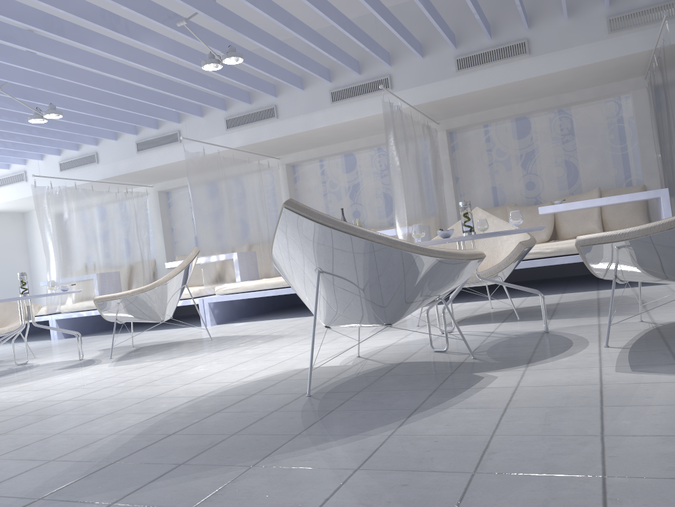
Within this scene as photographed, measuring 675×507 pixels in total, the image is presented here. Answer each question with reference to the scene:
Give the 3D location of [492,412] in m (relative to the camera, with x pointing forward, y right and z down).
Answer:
(1.70, 0.45, 0.46)

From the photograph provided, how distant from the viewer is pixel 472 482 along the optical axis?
1.22 metres

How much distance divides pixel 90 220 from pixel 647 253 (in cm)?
694

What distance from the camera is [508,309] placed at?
13.6 feet

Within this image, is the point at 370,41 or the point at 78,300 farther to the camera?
the point at 78,300

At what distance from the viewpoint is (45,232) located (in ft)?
23.1

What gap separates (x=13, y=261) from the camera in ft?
31.7

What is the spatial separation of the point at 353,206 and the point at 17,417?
5.56m

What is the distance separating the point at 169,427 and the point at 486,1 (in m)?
5.25

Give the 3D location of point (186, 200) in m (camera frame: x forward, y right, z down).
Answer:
(8.80, -2.28, -0.80)

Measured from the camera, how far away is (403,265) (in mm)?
2211

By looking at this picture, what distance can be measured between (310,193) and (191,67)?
7.18ft

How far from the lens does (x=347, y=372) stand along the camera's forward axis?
2588 millimetres

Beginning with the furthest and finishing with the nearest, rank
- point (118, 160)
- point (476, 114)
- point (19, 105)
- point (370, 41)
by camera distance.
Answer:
point (118, 160), point (476, 114), point (19, 105), point (370, 41)

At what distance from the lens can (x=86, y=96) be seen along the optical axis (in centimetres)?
598

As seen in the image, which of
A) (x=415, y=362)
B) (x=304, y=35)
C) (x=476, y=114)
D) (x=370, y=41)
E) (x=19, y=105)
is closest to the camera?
(x=415, y=362)

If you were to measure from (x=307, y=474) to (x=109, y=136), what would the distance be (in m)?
7.17

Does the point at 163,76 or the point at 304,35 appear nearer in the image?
the point at 304,35

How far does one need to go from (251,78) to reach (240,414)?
489 cm

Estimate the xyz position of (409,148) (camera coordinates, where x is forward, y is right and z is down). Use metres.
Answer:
(5.50, 0.67, -0.98)

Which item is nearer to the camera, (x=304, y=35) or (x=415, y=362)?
(x=415, y=362)

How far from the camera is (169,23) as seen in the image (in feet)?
14.9

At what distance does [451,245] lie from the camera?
13.9ft
